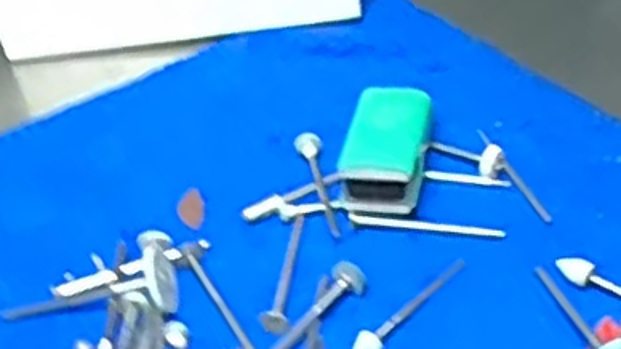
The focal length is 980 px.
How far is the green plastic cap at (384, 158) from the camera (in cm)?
29.0
